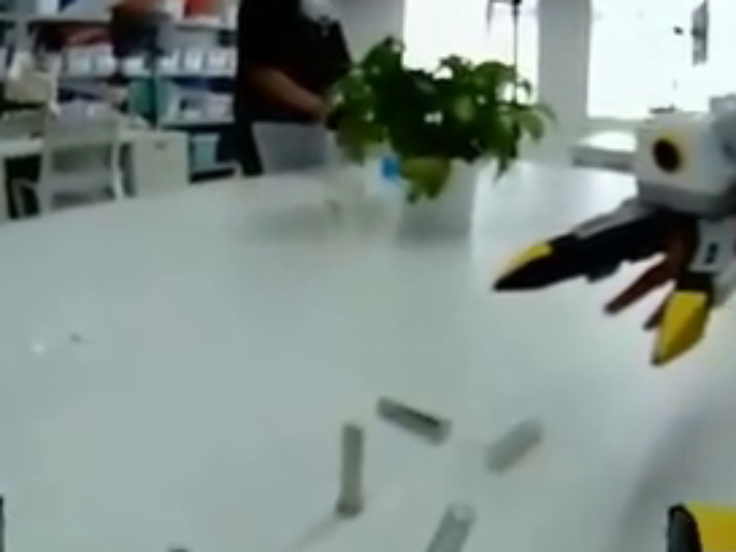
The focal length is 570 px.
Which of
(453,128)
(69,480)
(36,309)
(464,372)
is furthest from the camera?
(453,128)

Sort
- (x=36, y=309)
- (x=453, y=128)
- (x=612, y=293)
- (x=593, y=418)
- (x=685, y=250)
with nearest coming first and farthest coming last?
(x=685, y=250) → (x=593, y=418) → (x=36, y=309) → (x=612, y=293) → (x=453, y=128)

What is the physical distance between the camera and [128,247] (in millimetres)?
844

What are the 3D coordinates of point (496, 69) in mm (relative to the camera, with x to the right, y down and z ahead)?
(216, -341, 896)

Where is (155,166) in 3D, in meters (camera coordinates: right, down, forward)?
(-1.287, -0.656, 3.272)

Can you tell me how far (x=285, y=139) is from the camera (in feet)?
5.22

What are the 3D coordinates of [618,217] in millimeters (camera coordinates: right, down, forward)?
(178, -39, 380)

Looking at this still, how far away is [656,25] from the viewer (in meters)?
4.17

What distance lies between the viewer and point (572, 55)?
15.303 feet

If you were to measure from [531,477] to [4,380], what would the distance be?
0.43 meters

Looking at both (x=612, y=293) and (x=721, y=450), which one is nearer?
(x=721, y=450)

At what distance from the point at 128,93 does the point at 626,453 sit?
4511mm

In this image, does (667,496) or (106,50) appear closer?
(667,496)

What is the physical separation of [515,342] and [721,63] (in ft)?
15.56

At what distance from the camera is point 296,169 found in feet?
5.31

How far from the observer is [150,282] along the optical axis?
0.69 m

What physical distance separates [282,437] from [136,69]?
14.361ft

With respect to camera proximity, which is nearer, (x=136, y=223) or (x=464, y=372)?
(x=464, y=372)

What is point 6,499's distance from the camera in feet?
0.95

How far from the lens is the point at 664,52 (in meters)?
4.18

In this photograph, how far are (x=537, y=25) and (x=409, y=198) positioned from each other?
4.66m

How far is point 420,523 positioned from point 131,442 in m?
0.21

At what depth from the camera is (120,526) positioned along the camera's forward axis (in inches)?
11.36
